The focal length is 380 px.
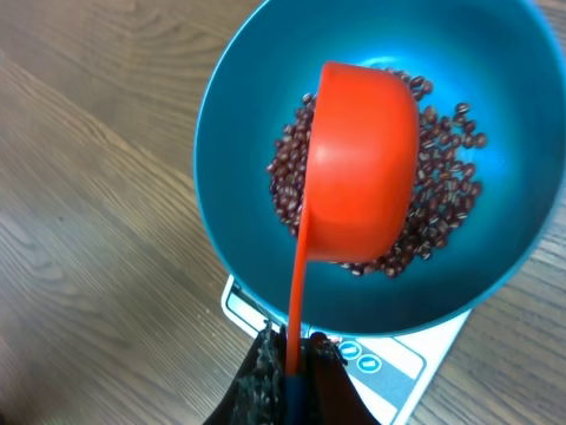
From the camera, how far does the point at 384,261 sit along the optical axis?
0.21 metres

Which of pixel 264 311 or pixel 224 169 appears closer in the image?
pixel 224 169

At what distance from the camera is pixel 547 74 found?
0.13 metres

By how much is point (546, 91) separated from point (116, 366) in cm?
39.6

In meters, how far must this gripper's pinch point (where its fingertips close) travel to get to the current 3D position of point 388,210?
0.05

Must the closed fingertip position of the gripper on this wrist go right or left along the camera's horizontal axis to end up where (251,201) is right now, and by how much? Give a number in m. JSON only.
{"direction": "left", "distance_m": 0.023}

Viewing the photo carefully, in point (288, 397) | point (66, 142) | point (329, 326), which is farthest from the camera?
point (66, 142)

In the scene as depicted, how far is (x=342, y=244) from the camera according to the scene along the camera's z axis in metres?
0.12

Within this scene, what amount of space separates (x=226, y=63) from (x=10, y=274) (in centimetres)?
42.2

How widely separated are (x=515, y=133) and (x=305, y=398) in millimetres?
157

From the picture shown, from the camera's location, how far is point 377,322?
165mm

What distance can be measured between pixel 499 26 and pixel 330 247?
11.7cm

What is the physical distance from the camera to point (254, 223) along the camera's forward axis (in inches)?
8.81

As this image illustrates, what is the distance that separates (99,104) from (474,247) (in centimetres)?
38.4

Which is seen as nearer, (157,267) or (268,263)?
(268,263)

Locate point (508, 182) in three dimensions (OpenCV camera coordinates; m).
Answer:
(0.107, -0.014, 0.174)

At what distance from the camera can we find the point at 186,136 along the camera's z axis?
345mm

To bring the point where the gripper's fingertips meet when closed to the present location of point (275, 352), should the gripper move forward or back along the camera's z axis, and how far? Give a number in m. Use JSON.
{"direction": "back", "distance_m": 0.017}

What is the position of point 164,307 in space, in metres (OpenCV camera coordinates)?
(-0.104, 0.084, 0.345)

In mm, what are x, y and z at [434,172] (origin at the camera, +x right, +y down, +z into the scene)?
(81, -21, 201)

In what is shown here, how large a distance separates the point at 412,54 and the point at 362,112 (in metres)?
0.12

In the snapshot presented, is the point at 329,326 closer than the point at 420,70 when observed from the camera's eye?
Yes

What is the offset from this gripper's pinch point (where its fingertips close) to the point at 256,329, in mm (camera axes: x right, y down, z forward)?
(-24, 51, 185)

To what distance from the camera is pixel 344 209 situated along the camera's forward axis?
0.361ft

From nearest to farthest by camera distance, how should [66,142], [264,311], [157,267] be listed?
[264,311], [157,267], [66,142]

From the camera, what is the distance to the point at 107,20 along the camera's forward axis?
409mm

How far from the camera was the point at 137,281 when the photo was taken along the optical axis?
36.3cm
